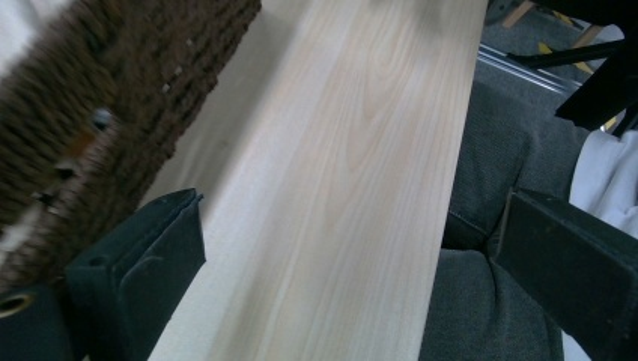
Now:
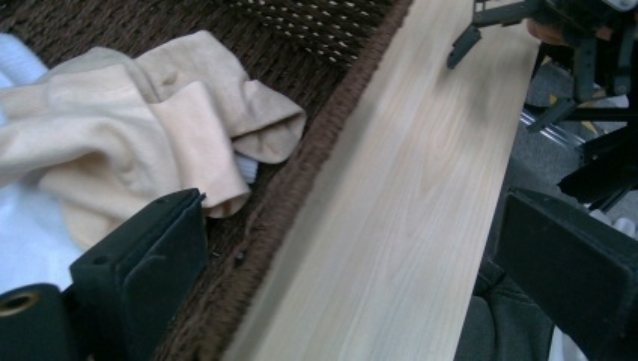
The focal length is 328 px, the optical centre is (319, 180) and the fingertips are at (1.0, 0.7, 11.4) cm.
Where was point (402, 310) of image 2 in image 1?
[350, 265]
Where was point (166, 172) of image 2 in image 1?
out of view
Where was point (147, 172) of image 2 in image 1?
out of view
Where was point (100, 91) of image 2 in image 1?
out of view
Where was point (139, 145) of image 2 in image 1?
out of view
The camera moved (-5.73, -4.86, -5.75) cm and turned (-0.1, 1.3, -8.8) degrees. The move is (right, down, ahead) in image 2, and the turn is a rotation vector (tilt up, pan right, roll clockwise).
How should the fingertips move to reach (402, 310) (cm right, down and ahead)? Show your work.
Same point in image 1: (350, 265)
Lens distortion: small
Corrected for the turn = (350, 265) rotated by (0.1, -1.3, 8.8) degrees = (329, 267)
Disparity in x = 329 - 402 = -73 px
Pixels from centre = 329 - 319 = 10 px
Depth = (focal length · move right - pixels from centre · move ahead) / disparity = (328 · (-5.73) - 10 · (-5.75)) / (-73) = (-1879.44 - (-57.5)) / (-73) = -1821.94 / (-73) = 25.0 cm
Right of the camera = (x - centre x) · depth / focal length = (402 - 319) · 25.0 / 328 = 6.3 cm
Down from the camera = (y - centre y) · depth / focal length = (310 - 180) · 25.0 / 328 = 9.9 cm
From the fingertips = (right, down, depth) - fingertips = (6.3, 9.9, 25.0) - (1.0, 0.7, 11.4) = (5.3, 9.2, 13.6) cm
Between the fingers? no
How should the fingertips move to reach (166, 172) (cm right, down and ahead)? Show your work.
Same point in image 1: out of view, so can't triangulate
Estimated depth ≈ 18.7 cm
Right of the camera = (x - centre x) · depth / focal length = (166 - 319) · 18.7 / 328 = -8.7 cm
Down from the camera = (y - centre y) · depth / focal length = (172 - 180) · 18.7 / 328 = -0.5 cm
From the fingertips = (right, down, depth) - fingertips = (-8.7, -0.5, 18.7) - (1.0, 0.7, 11.4) = (-9.7, -1.2, 7.3) cm
Between the fingers? no
